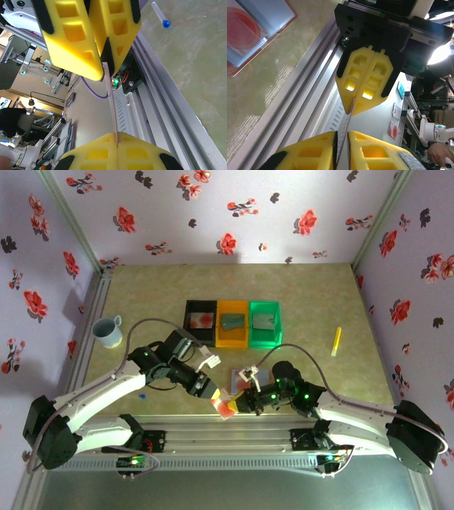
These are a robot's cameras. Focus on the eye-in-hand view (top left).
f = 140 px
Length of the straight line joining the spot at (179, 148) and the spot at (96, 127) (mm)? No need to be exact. approx. 272 mm
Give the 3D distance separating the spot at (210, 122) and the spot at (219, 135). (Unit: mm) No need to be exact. approx. 18 mm
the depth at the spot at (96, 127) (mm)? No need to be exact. approx. 426 mm
